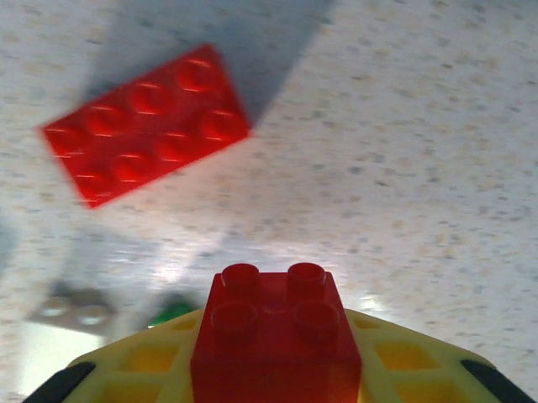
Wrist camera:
1. Seen from the camera, which direction should I sweep my arm to get from the red eight-stud brick near <147, 122> over to the red four-stud brick near <276, 336>: right or left?
right
2. Which direction should the red eight-stud brick near <147, 122> be nudged, right or left, to bring it sideways toward the red four-stud brick near <276, 336> in the picture?
right
3. Applying a synthetic depth-of-field filter focused right near the lens, which would lose more detail, the red four-stud brick near <276, 336> or the red eight-stud brick near <147, 122>?
the red eight-stud brick
